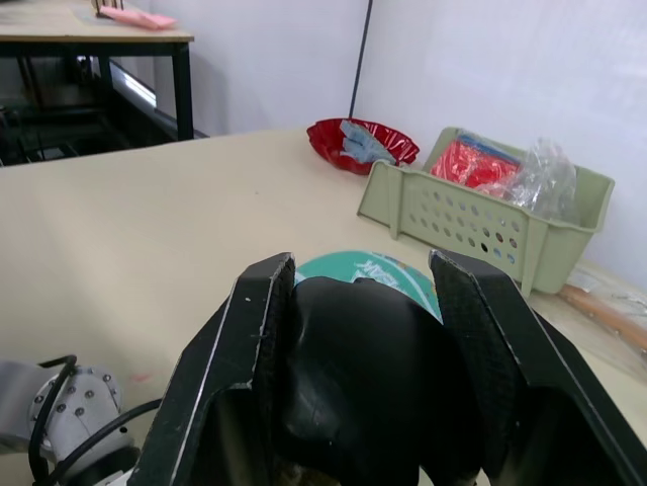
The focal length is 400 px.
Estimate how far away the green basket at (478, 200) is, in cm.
48.4
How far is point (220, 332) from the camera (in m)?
0.065
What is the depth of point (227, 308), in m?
0.069
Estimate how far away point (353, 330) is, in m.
0.074
